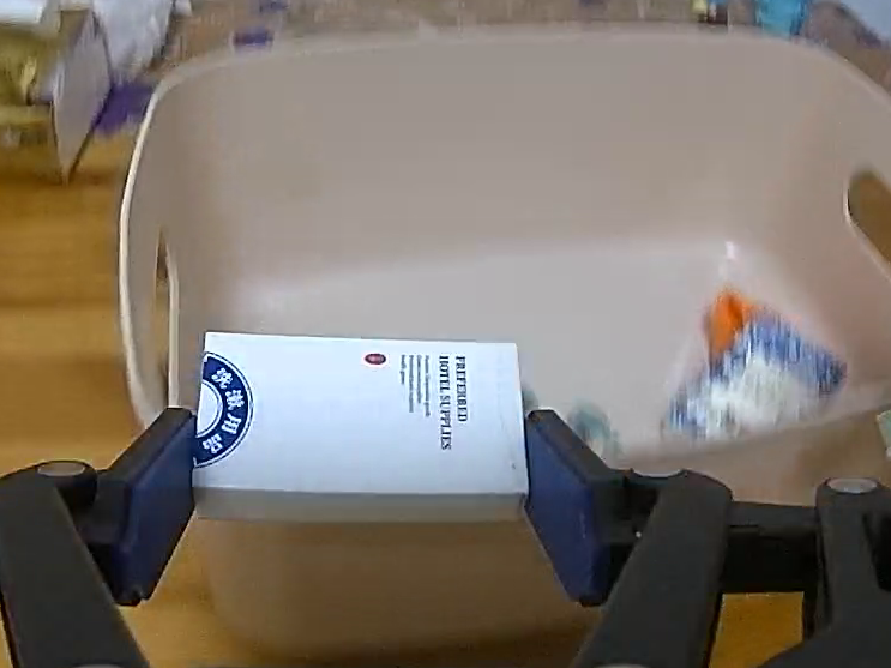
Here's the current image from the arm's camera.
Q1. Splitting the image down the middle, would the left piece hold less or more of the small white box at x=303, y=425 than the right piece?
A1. more

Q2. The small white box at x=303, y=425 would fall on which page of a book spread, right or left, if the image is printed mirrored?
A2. right

